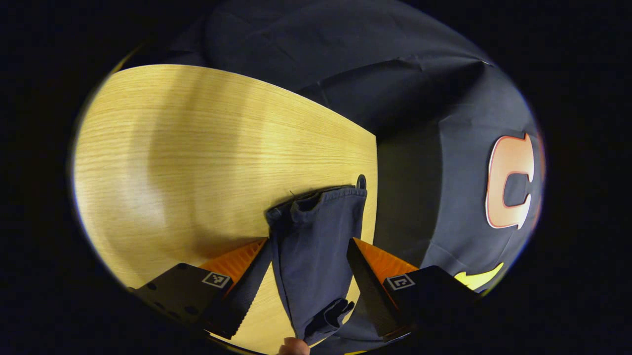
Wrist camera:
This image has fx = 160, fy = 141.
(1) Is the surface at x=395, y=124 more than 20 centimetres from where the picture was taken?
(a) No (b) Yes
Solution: b
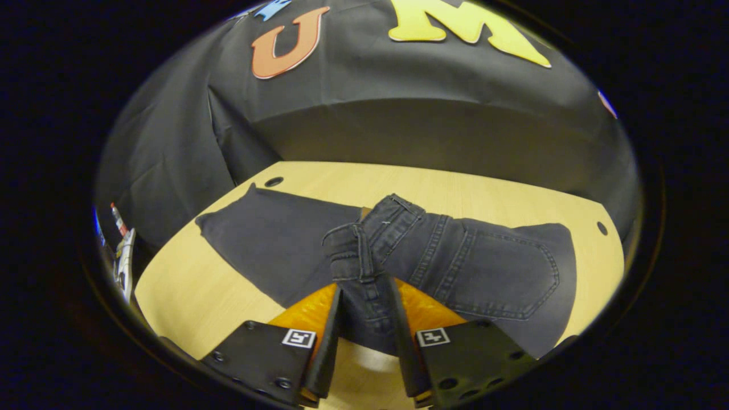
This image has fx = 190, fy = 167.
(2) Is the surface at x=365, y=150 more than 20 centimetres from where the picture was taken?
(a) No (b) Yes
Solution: b
